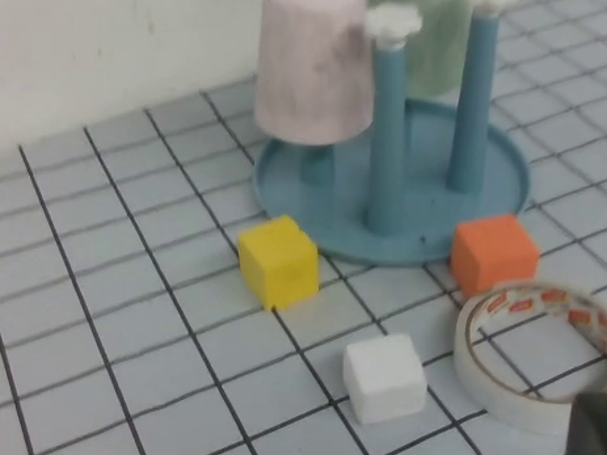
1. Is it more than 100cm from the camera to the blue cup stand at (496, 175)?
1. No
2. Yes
1. No
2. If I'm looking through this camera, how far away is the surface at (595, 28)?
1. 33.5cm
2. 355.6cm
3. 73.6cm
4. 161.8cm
3. 73.6cm
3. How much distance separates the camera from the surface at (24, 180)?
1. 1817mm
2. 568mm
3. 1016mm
2. 568mm
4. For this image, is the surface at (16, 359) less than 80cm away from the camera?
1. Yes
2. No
1. Yes
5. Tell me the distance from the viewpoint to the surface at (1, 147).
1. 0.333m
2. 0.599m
2. 0.599m
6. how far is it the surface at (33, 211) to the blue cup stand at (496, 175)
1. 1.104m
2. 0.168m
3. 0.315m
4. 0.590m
3. 0.315m
